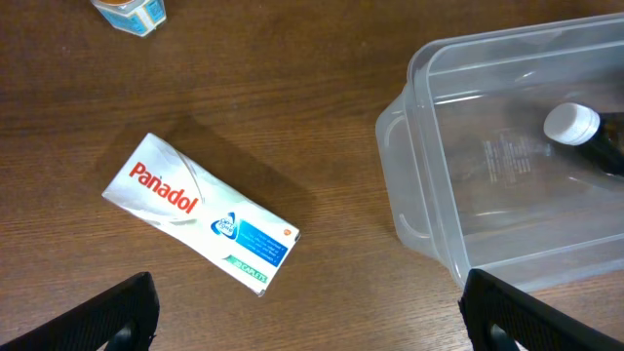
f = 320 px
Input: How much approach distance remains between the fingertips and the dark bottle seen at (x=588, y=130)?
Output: around 16.1 cm
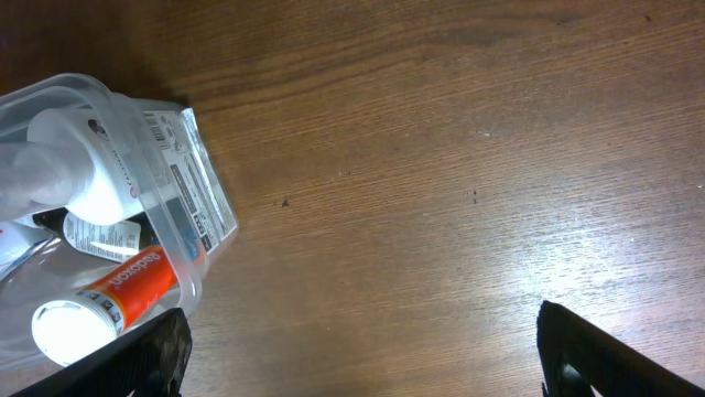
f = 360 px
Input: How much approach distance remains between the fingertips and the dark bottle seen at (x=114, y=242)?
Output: around 14.4 cm
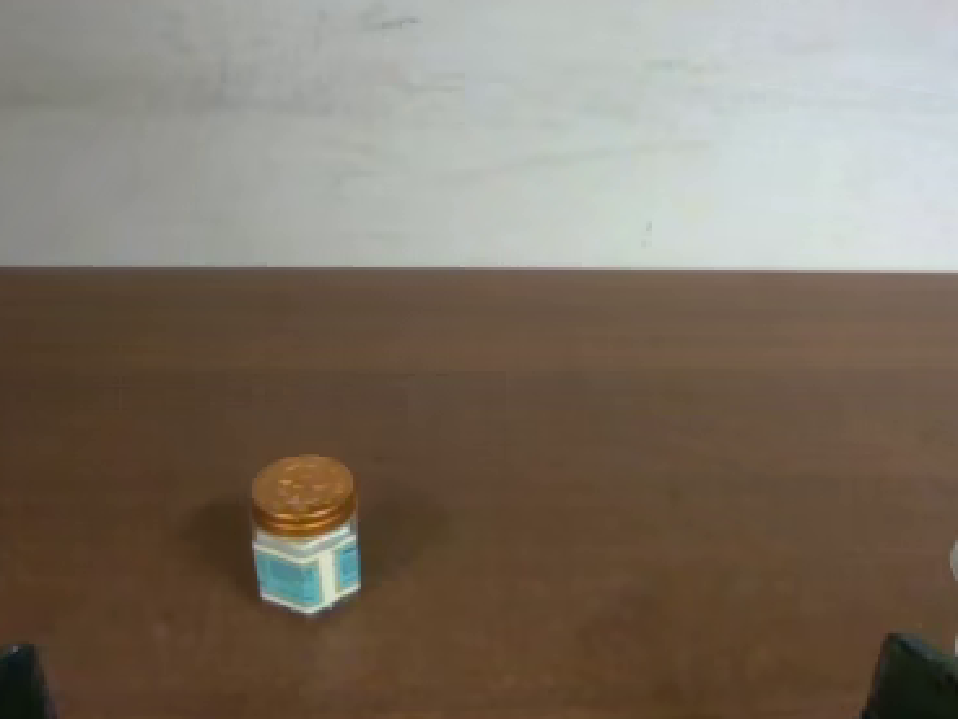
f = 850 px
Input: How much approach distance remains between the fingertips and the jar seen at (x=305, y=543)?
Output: around 17.9 cm
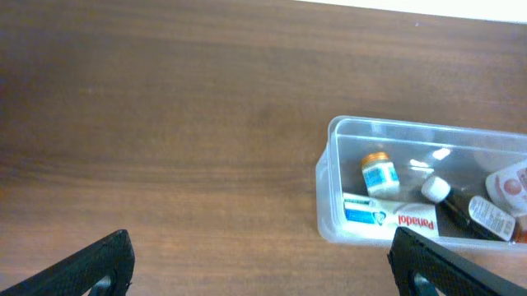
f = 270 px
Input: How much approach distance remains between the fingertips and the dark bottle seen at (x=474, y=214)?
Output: around 19.0 cm
